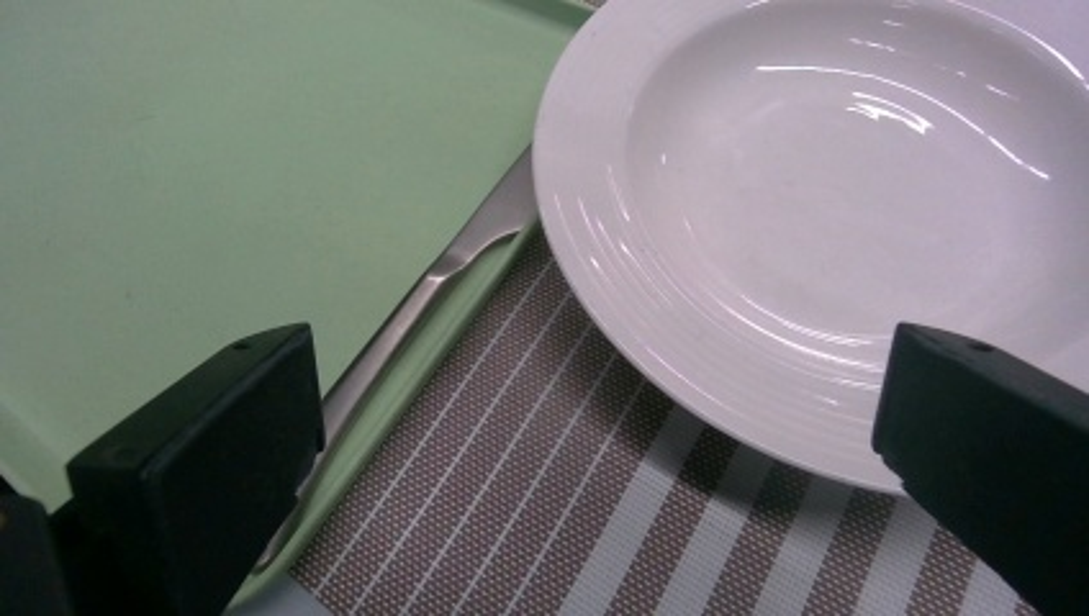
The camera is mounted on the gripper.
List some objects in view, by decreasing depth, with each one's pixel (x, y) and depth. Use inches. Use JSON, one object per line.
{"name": "green tray", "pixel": [181, 180], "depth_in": 9.2}
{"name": "silver knife", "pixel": [509, 209], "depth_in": 8.3}
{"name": "white plate", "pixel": [748, 201], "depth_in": 7.8}
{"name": "striped placemat", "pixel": [535, 470], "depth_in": 6.9}

